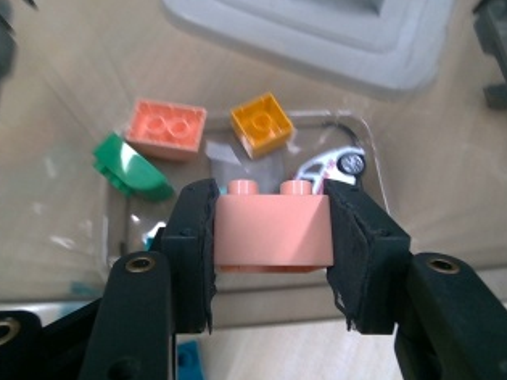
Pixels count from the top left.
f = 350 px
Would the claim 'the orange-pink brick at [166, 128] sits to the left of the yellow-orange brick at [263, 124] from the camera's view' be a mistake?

No

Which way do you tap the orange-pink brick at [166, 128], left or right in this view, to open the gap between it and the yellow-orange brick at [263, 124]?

Left

